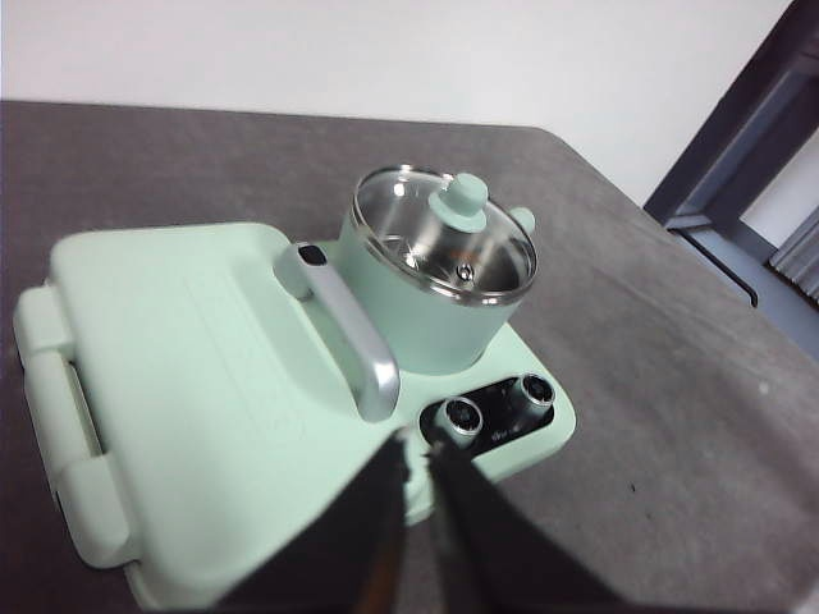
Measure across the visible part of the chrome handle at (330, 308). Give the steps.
Real size ≈ 13.6 cm
Edges: (292, 244), (392, 411)
Size in the image = √((392 − 292)² + (411 − 244)²) = 195 px
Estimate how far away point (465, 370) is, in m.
0.48
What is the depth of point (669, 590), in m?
0.47
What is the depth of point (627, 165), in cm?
141.4
